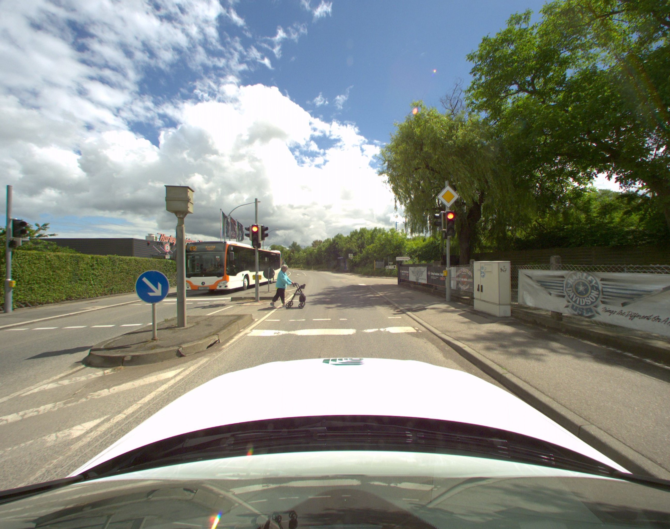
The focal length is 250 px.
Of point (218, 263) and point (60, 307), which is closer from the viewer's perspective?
point (60, 307)

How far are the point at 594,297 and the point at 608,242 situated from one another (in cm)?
1294

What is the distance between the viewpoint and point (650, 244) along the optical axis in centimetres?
1129

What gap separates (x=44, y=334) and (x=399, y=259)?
3138 centimetres

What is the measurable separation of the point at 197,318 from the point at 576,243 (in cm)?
1890

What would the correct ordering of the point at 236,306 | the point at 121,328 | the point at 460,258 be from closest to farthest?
the point at 121,328 → the point at 236,306 → the point at 460,258

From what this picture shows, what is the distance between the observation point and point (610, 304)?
3.97 metres

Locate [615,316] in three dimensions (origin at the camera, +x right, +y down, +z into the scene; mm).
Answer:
(4275, 823, 3888)

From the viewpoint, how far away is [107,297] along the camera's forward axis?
41.0ft

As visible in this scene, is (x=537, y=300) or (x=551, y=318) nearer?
(x=551, y=318)

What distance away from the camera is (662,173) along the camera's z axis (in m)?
9.62

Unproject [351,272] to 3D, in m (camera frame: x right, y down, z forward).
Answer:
(2.16, 1.67, 45.12)

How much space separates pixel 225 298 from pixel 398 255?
27899 millimetres

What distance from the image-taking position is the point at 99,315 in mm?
8336

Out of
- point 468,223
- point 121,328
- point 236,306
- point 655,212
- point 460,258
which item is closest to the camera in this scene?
point 121,328

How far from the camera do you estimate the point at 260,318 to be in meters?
7.15

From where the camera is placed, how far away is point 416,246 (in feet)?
124

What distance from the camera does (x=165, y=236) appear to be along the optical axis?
29.4 meters

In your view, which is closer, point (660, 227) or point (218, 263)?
point (660, 227)

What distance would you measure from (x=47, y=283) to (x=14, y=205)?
2993 mm

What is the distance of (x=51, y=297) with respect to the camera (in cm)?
989

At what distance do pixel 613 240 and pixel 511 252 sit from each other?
17.6 ft

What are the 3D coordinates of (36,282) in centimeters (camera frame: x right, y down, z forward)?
(-1132, 72, 934)
